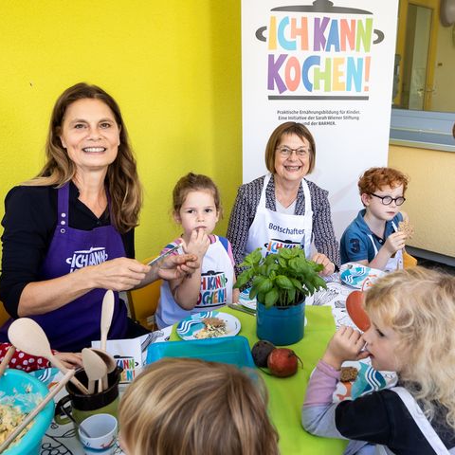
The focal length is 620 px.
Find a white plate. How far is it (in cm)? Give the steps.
Position in the image: (198, 325)
Edges: (176, 327), (239, 321)
Size in pixels = √((239 - 176)² + (327 - 321)²) = 63 px
Real size ≈ 16.9 cm
Depth = focal length · real size / size in pixels = 620 · 16.9 / 63 = 166.3 cm
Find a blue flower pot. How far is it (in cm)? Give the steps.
Position in the image: (281, 323)
Edges: (256, 323), (303, 324)
Size in pixels = √((303 - 256)² + (324 - 323)²) = 47 px
Real size ≈ 12.0 cm
Depth = focal length · real size / size in pixels = 620 · 12.0 / 47 = 158.3 cm
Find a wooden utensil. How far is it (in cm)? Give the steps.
Position in the image: (36, 344)
Edges: (12, 322), (86, 391)
Size in pixels = √((86 - 12)² + (391 - 322)²) = 101 px
Real size ≈ 20.4 cm
Depth = focal length · real size / size in pixels = 620 · 20.4 / 101 = 125.2 cm
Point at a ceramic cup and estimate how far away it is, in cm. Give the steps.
Position in the image: (88, 402)
Edges: (54, 415), (118, 387)
Size in pixels = √((118 - 54)² + (415 - 387)²) = 70 px
Real size ≈ 14.2 cm
Depth = focal length · real size / size in pixels = 620 · 14.2 / 70 = 125.8 cm
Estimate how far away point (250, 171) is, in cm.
293.7
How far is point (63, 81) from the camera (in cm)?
254.7
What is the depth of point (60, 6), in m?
2.465
